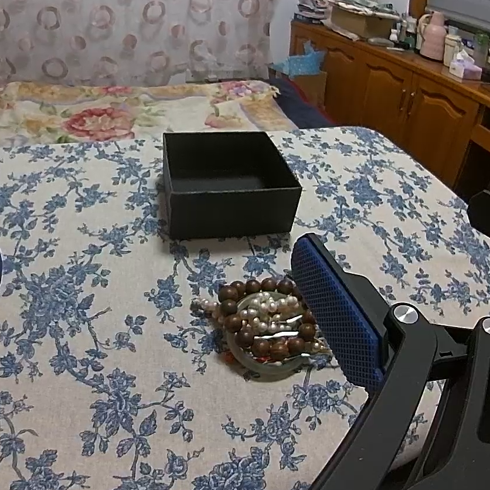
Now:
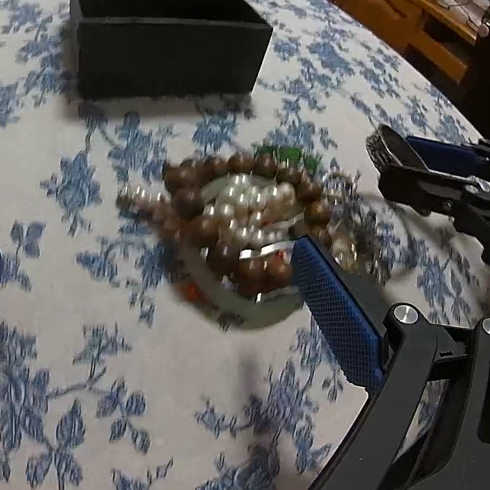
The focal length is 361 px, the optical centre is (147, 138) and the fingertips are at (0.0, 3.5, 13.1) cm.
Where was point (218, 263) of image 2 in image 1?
[241, 341]
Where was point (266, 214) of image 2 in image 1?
[281, 315]
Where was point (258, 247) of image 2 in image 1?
[272, 333]
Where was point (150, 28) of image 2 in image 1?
[217, 195]
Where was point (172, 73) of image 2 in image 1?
[232, 222]
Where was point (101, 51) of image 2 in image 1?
[185, 211]
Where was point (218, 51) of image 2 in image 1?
[264, 207]
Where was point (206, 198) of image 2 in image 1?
[242, 305]
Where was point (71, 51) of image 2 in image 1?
[164, 204]
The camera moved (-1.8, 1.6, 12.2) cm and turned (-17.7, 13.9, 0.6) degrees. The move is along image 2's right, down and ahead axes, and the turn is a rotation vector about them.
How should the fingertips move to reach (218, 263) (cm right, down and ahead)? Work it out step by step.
Match in image 1: (241, 341)
Lens distortion: too large to triangulate
Depth ≈ 13.5 cm
Right of the camera ≈ 2.8 cm
Down from the camera ≈ 5.0 cm
Offset = (right, down, depth) − fingertips = (2.8, 5.0, 13.5) − (0.0, 3.5, 13.1) = (2.8, 1.5, 0.4) cm
Would closing now pinch that exact spot? maybe
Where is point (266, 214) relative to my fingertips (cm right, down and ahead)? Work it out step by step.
Match in image 1: (281, 315)
Lens distortion: too large to triangulate
Depth ≈ 15.5 cm
Right of the camera ≈ 5.4 cm
Down from the camera ≈ 3.5 cm
Offset = (right, down, depth) − fingertips = (5.4, 3.5, 15.5) − (0.0, 3.5, 13.1) = (5.4, 0.0, 2.4) cm
Would closing now pinch that exact spot? no
